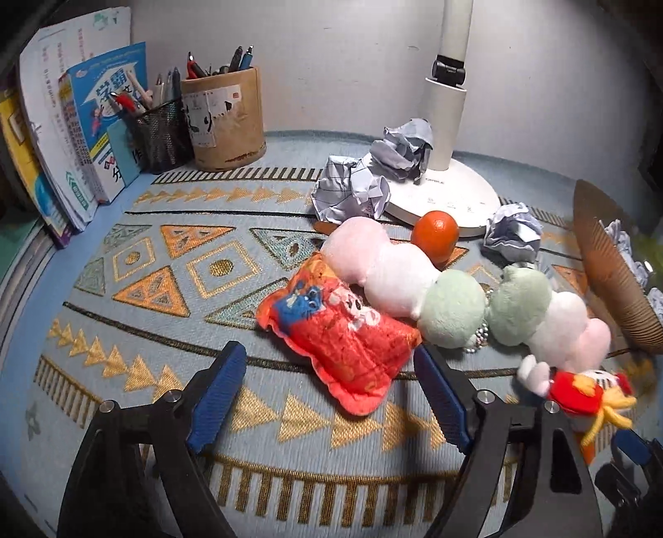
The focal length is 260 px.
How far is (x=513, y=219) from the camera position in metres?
0.168

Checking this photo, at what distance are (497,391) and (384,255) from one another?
4.57 inches

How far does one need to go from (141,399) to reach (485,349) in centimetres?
22.5

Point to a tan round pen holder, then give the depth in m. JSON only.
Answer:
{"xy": [226, 120], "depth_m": 0.225}

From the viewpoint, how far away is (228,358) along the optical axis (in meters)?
0.099

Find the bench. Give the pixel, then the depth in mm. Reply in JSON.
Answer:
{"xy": [166, 290], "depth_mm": 165}

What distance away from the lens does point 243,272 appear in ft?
0.583

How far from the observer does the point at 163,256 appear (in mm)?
186

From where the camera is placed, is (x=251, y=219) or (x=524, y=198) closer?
(x=251, y=219)

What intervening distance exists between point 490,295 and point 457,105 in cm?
19.3

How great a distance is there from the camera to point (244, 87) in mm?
207

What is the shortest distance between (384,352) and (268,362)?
65 mm

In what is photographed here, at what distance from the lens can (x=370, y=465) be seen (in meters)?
0.102

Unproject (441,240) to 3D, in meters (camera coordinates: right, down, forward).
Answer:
(0.078, -0.024, 0.162)

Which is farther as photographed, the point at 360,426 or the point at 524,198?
the point at 524,198

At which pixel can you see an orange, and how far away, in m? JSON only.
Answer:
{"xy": [435, 236], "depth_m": 0.162}

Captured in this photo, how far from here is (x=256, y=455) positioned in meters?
0.103

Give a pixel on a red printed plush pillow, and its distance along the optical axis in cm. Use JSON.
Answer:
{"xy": [336, 331], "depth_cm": 12.5}

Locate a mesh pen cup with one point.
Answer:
[160, 133]

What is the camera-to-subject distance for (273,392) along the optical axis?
0.126 meters

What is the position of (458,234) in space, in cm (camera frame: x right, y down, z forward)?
(9.4, -3.0, 16.7)
